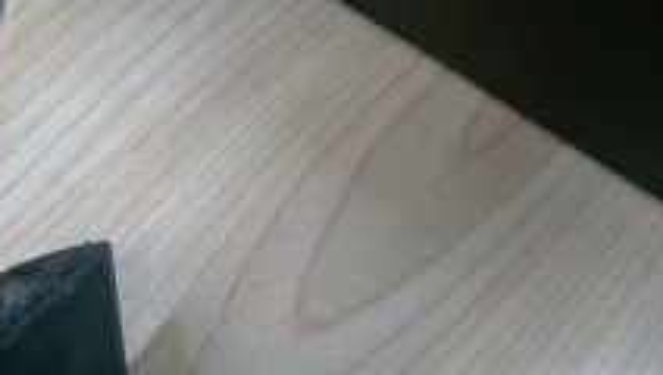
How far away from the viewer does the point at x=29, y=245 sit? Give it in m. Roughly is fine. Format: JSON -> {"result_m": 0.11}
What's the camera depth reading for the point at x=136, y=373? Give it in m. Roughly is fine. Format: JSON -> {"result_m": 0.10}
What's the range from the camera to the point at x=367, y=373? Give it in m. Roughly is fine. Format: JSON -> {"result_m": 0.09}
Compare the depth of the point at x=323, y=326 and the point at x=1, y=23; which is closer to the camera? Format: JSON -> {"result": "point at x=323, y=326"}
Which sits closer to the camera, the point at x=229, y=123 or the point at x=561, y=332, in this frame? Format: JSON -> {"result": "point at x=561, y=332"}
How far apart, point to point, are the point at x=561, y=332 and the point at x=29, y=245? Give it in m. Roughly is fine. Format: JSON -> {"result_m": 0.08}
